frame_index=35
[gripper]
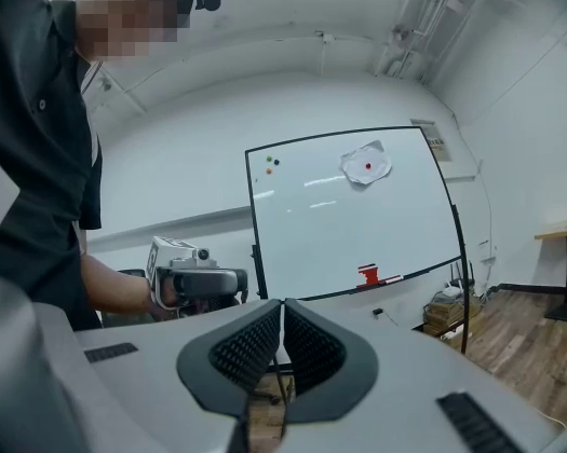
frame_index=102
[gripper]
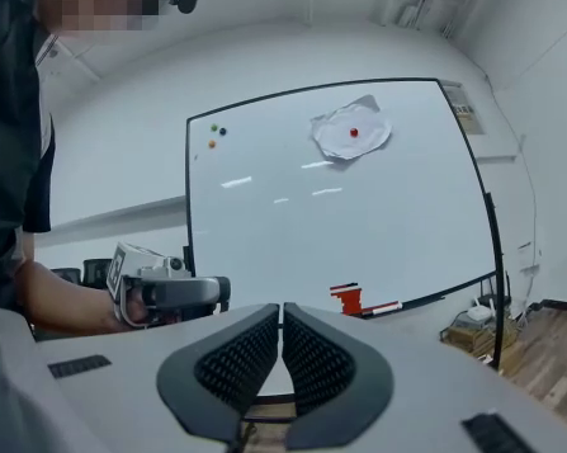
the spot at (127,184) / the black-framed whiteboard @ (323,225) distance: 4.7 ft
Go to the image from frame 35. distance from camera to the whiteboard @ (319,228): 2.7 ft
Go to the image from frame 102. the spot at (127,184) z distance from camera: 3.9 ft
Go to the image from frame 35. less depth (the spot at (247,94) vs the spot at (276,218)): the spot at (276,218)
